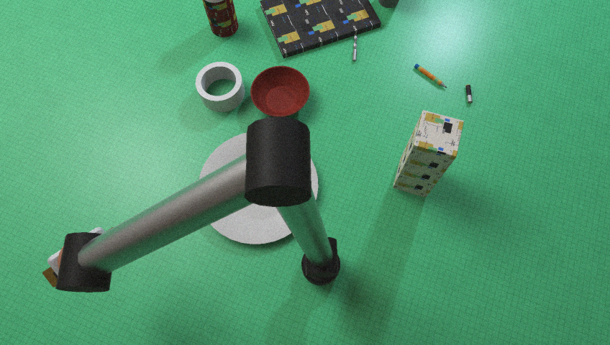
which is deeper the box seen at [428, 153] or the book seen at [316, 22]
=> the book
Looking at this photo, what's the depth of the pen seen at [429, 75]?
=> roughly 98.8 centimeters
Distance of the spot at pixel [331, 163] from the lens?
=> roughly 92.0 centimeters
How far back from the lens is the spot at pixel [354, 14]?
=> roughly 104.8 centimeters
Based on this photo, what's the distance between the box seen at [428, 153] and the spot at pixel [244, 215]?
=> roughly 38.1 centimeters
